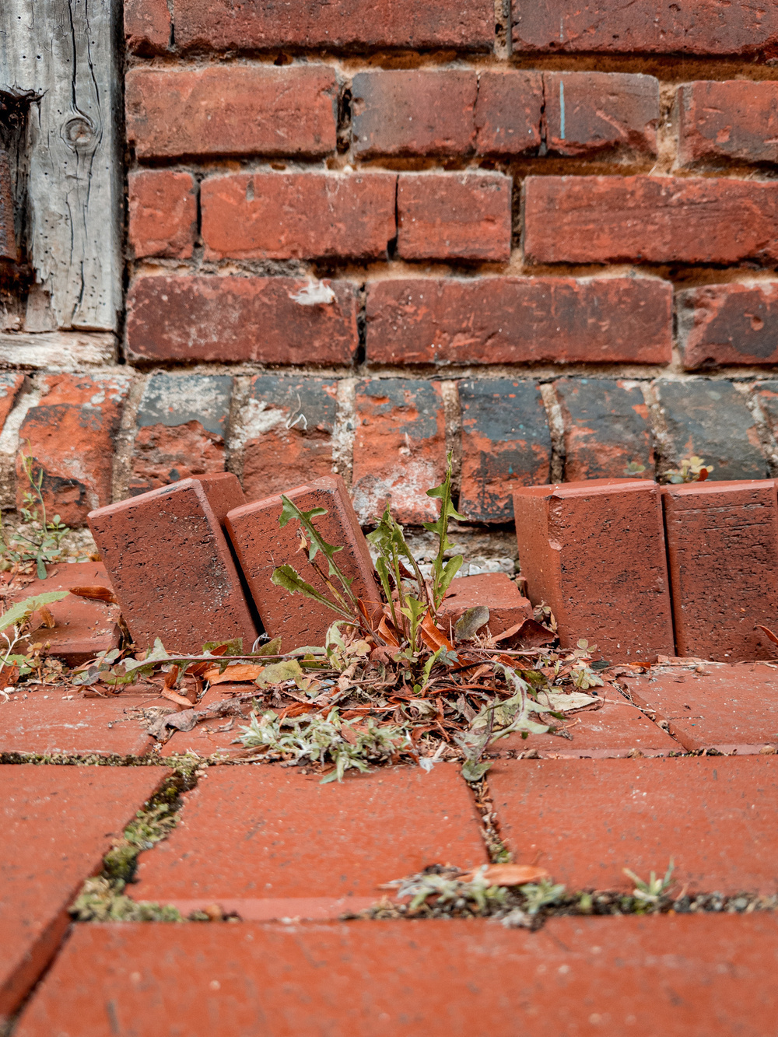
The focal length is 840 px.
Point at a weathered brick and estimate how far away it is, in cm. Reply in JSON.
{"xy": [520, 320], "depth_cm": 68.9}
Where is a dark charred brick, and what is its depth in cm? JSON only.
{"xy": [502, 445], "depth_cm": 66.7}
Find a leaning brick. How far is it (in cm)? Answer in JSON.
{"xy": [599, 564], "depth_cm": 55.9}
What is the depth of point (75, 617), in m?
0.601
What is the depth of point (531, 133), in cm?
68.8
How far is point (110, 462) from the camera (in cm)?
66.9
